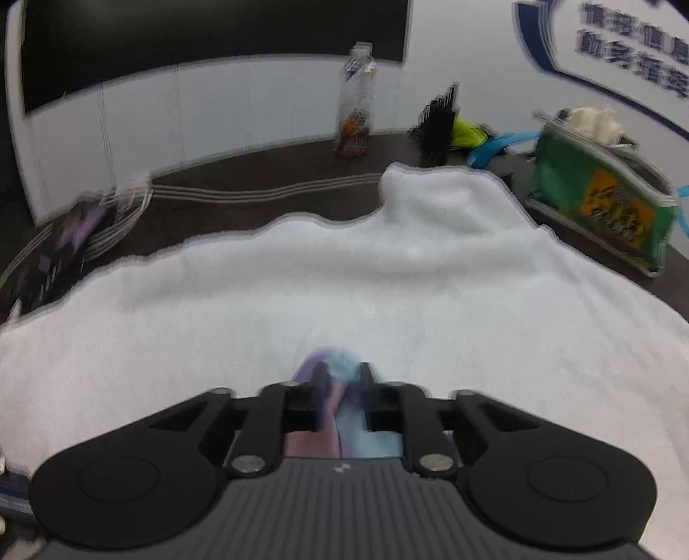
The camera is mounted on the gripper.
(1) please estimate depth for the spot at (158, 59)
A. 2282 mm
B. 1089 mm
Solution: B
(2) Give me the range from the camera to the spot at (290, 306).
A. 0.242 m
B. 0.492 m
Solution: A
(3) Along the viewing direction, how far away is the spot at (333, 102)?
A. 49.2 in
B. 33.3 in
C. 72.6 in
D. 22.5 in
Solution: C
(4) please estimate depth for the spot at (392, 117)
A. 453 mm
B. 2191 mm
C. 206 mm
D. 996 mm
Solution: B
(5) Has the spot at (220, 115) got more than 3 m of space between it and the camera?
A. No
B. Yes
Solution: A
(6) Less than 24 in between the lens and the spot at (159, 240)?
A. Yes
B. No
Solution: A
